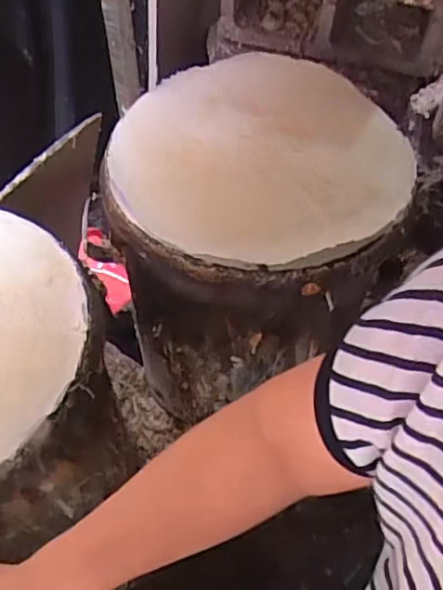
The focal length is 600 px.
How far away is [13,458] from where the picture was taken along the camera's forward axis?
0.525 metres

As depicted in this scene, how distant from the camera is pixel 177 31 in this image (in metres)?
1.069

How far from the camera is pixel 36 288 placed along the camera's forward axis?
2.100 feet

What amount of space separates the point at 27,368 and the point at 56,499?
186mm

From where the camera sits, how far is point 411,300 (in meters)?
0.300

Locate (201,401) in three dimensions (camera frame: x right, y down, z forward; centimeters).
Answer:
(-3.2, 16.9, 93.6)

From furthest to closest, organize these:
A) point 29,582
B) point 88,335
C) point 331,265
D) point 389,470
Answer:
point 331,265 > point 88,335 > point 29,582 > point 389,470

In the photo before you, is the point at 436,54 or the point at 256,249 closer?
the point at 256,249

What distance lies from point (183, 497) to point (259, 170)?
0.456m

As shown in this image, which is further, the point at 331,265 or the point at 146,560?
the point at 331,265

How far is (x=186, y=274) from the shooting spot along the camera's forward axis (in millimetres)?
678

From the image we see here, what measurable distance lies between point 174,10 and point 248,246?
1.867 ft

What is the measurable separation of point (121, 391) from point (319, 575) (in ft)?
1.847

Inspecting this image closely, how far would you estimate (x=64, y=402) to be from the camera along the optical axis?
1.848ft

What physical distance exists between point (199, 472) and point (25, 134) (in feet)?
4.455

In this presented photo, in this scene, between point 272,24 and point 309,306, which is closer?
point 309,306

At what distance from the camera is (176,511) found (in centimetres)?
40.2

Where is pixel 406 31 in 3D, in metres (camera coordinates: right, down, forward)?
(0.319, -0.456, 1.058)

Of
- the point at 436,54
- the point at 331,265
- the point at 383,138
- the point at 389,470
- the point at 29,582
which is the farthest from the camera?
the point at 436,54

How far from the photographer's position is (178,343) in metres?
0.834

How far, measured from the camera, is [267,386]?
0.416 m

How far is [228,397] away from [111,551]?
1.707ft

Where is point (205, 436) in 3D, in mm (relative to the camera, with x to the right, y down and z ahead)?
(-11, 98, 409)
